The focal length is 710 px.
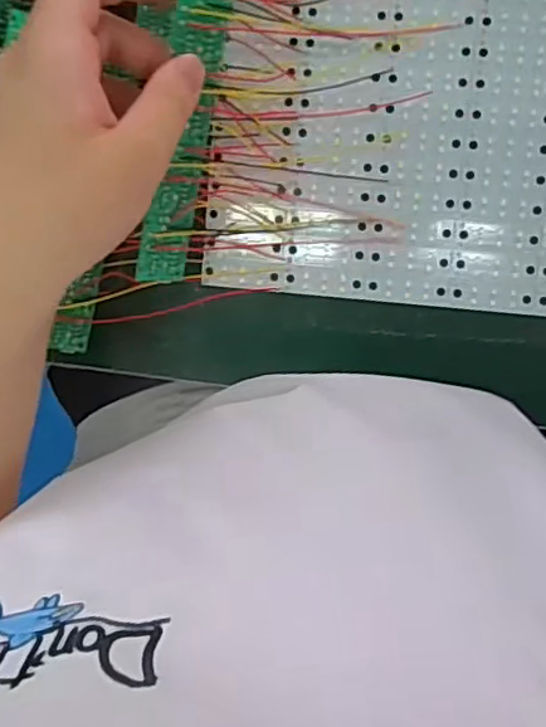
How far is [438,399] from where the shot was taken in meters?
0.357

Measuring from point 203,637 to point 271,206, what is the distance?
0.750 feet

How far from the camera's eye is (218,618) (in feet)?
0.826

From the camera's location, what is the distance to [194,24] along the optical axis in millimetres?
304

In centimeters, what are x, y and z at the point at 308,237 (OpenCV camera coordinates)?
(2.0, -7.1, 39.0)

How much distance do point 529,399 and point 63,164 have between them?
278mm

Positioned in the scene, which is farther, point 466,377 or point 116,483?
point 466,377

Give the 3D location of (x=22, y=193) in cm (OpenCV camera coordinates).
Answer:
(-10.0, -6.8, 27.9)

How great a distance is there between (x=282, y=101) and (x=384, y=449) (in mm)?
193

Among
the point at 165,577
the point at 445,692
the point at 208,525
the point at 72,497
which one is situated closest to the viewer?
the point at 445,692

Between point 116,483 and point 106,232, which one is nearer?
point 106,232

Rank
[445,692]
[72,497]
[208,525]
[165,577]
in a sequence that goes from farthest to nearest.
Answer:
[72,497] → [208,525] → [165,577] → [445,692]

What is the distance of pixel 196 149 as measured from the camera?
332 mm

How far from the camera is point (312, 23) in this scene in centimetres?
36.6

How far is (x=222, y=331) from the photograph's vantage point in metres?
0.415

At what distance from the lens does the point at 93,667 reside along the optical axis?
23.4 centimetres

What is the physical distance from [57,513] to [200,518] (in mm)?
67

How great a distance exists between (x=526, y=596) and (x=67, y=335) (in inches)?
10.66

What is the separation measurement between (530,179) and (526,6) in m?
0.088

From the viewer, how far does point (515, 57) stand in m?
0.358

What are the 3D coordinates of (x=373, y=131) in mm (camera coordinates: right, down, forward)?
(54, -126, 374)

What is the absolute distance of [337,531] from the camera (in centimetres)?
29.2

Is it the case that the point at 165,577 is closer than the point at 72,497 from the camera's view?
Yes
